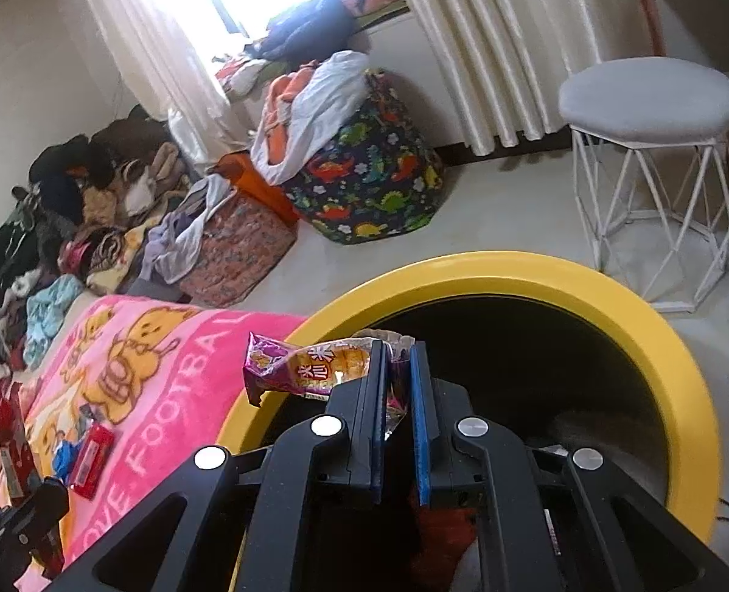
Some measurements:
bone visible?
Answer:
no
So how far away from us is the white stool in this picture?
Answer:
375 mm
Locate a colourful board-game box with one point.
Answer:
not in the image
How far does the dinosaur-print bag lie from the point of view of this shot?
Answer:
1115 mm
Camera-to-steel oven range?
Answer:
no steel oven visible
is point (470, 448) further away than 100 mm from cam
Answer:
no
